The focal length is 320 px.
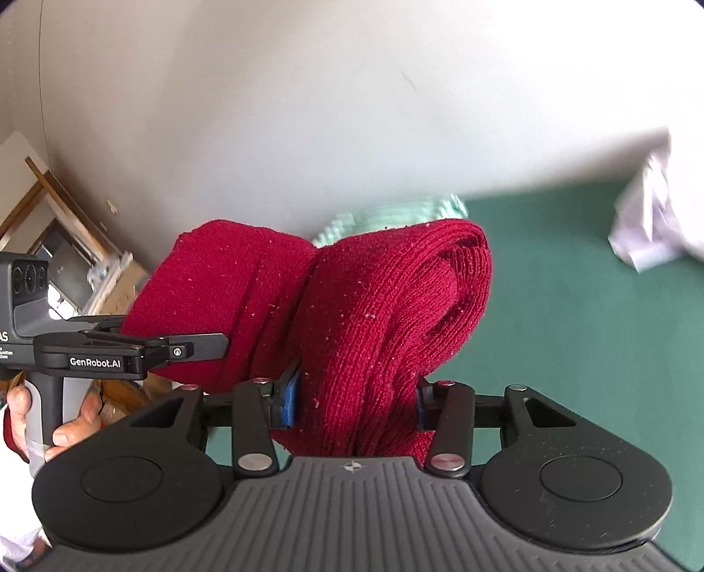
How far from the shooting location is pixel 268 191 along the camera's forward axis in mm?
781

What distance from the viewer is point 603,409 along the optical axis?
20.8 centimetres

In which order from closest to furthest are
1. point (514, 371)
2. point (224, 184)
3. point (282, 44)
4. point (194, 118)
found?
1. point (514, 371)
2. point (282, 44)
3. point (194, 118)
4. point (224, 184)

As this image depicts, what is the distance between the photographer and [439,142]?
489mm

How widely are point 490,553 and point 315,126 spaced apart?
64.2 cm

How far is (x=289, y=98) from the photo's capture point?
1.758ft

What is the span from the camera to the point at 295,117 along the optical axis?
56.8cm

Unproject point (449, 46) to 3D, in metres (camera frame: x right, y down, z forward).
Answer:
(0.132, -0.333, 0.352)

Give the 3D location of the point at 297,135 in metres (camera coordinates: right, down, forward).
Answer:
(-0.112, -0.302, 0.604)

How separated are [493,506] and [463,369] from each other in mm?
296

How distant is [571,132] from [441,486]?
50.2 centimetres

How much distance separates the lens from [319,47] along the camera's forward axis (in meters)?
0.427

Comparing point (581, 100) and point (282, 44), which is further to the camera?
point (282, 44)

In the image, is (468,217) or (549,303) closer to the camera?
(549,303)

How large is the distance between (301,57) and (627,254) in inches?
21.96

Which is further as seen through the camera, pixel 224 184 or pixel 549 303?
pixel 224 184

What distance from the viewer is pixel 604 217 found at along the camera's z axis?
0.329 m

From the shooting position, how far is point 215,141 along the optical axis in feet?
2.307

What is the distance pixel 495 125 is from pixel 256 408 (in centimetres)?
49.6

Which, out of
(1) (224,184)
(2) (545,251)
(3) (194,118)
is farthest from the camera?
(1) (224,184)

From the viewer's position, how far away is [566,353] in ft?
0.871

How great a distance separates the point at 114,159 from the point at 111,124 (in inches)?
8.09

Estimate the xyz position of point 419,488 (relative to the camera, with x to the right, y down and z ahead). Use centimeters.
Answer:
(1.2, 3.6, 5.1)
